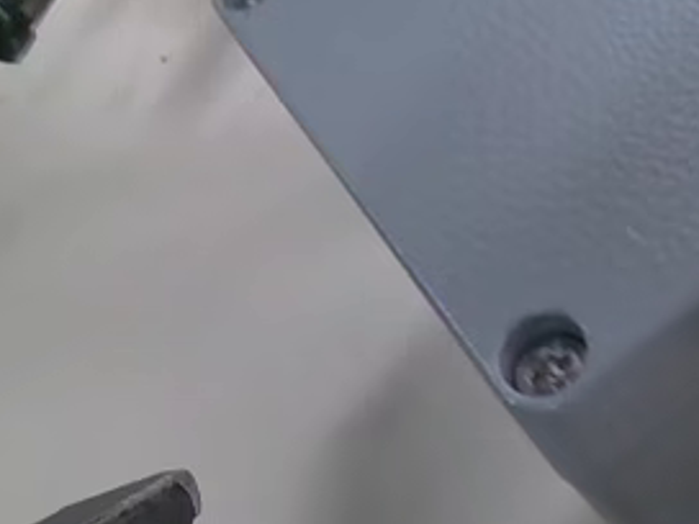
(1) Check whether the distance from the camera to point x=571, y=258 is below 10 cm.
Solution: Yep
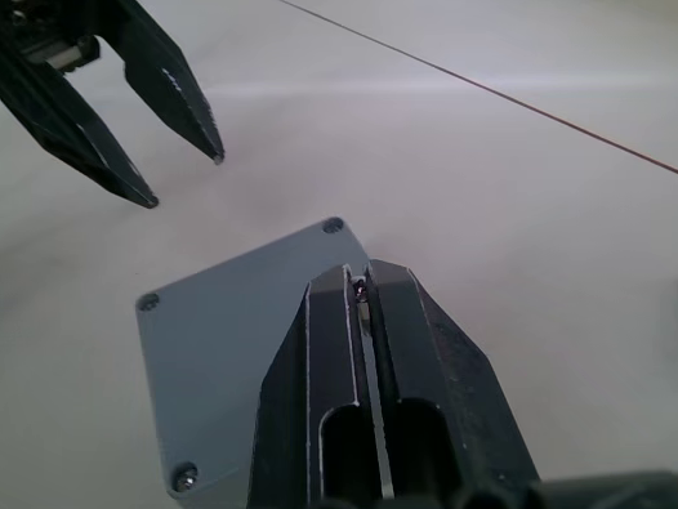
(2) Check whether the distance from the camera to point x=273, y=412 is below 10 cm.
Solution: Yep
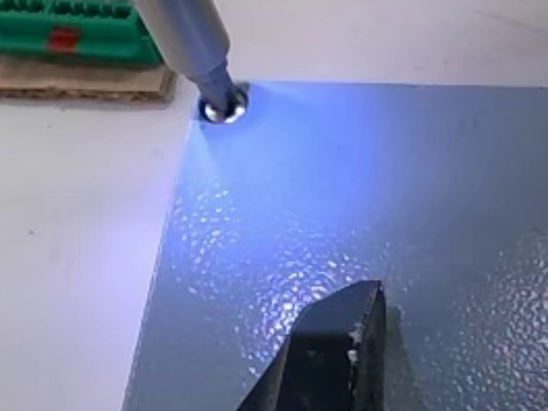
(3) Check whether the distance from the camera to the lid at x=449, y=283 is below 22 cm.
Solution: Yep
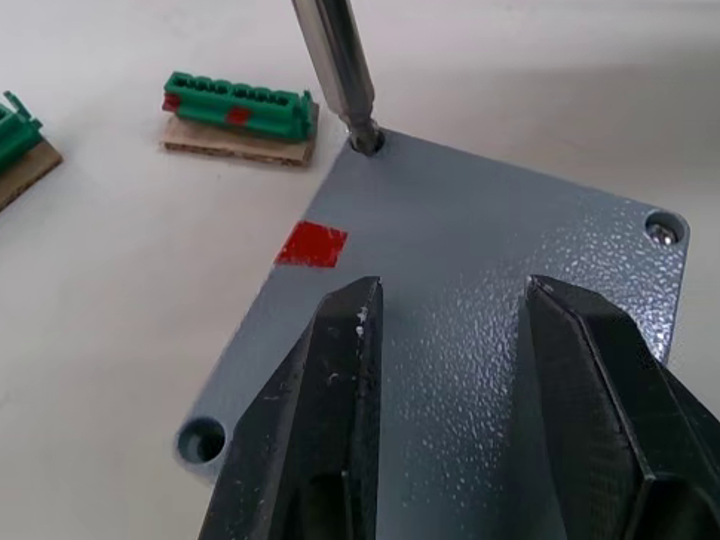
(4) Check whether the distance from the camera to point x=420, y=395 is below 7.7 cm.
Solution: Nope
